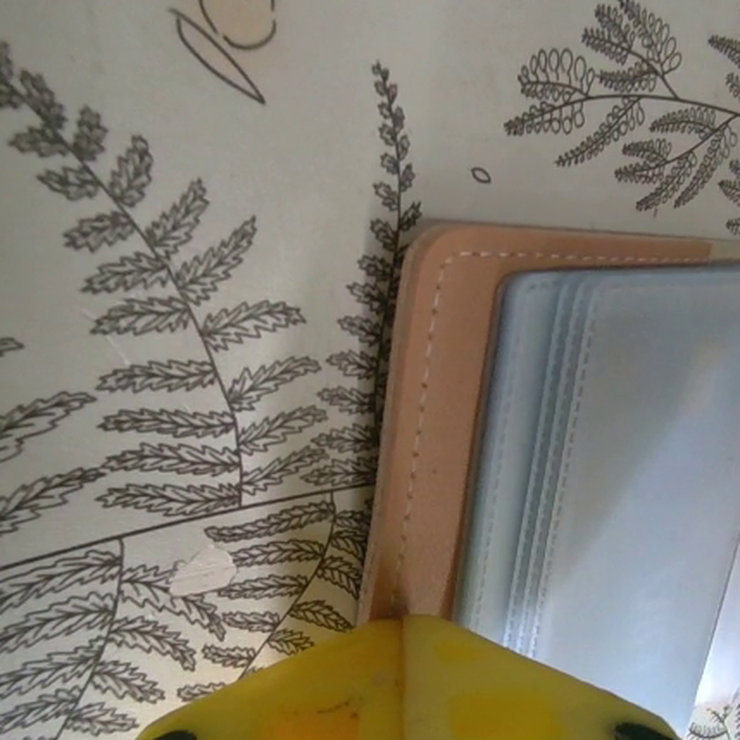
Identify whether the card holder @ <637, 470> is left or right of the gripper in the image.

Right.

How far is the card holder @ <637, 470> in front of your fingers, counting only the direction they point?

~16 mm.

